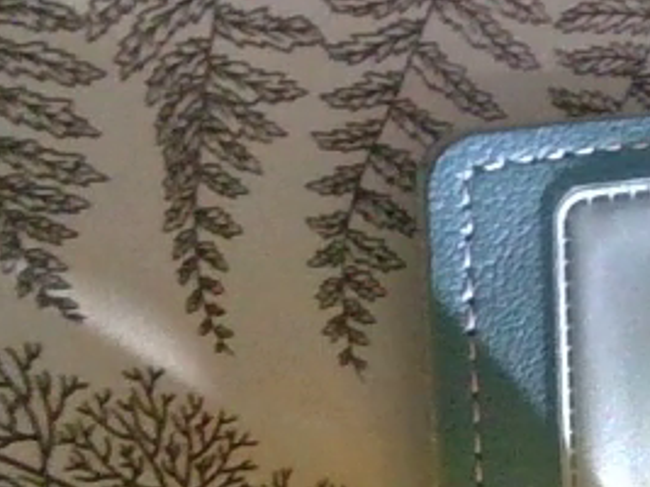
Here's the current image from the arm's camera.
The point at <295, 264> lies at roughly 8.8 centimeters from the camera.
The camera's distance to the point at <558, 385> comes out to 9.2 centimeters.
The point at <507, 98> lies at roughly 9.0 centimeters from the camera.
The point at <62, 23> appears at a camera distance of 8.1 centimeters.
The z-distance from the camera to the point at <466, 244> is 8.9 centimeters.
